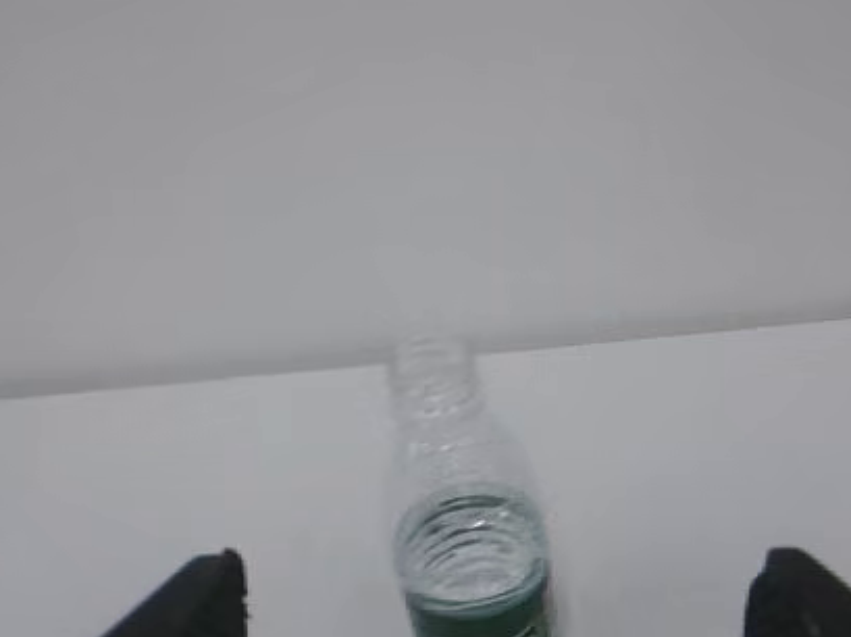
<question>Distance from the jaw tips to the bottle along the approach axis? Tell me briefly.</question>
<answer>0.203 metres forward.</answer>
